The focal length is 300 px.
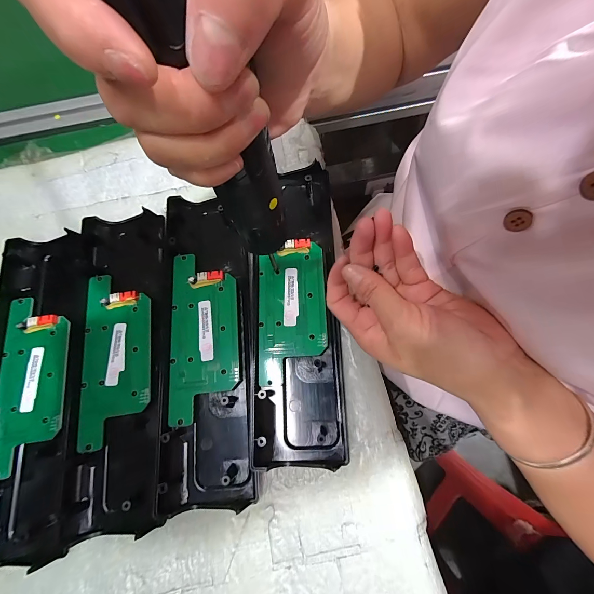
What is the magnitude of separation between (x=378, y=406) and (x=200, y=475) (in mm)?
140

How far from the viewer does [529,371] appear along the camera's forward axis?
6.80 inches

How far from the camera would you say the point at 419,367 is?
0.575ft

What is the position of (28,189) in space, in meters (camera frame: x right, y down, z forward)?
(-0.275, -0.110, 0.303)

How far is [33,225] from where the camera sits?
288 millimetres

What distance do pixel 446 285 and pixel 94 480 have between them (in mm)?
303

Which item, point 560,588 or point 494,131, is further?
point 560,588

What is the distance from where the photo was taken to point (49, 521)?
8.23 inches

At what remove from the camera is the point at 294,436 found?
0.221 metres

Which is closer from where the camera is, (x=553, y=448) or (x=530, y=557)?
(x=553, y=448)

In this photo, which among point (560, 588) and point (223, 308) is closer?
point (223, 308)

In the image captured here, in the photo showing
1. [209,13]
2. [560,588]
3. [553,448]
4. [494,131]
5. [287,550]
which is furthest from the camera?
[560,588]

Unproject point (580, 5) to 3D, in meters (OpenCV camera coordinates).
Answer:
(0.112, -0.115, 0.117)

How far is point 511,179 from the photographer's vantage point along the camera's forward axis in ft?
0.437

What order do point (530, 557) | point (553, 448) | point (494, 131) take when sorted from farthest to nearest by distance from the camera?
1. point (530, 557)
2. point (553, 448)
3. point (494, 131)

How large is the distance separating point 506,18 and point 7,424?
15.52 inches

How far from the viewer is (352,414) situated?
225 mm

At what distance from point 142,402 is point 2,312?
15.1cm

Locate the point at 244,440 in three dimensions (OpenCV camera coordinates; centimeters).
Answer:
(-3.9, 10.8, 22.2)

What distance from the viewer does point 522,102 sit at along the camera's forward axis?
0.414 feet

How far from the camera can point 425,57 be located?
252 millimetres

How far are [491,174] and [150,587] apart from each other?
1.065 feet

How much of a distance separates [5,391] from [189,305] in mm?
157
